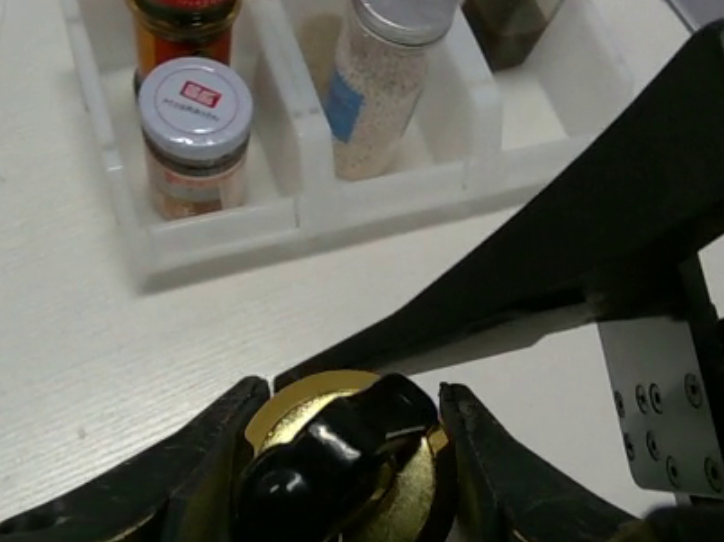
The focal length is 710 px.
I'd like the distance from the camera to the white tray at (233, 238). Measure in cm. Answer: Roughly 43.7 cm from the viewpoint.
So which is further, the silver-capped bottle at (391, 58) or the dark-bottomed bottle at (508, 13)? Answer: That's the dark-bottomed bottle.
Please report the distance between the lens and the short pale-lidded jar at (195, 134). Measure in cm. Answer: The depth is 38.9 cm.
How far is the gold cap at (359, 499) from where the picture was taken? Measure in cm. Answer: The camera is 10.7 cm from the gold cap at (359, 499).
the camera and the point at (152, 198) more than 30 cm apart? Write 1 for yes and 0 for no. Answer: 1
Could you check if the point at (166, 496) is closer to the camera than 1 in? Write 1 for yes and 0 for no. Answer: 0
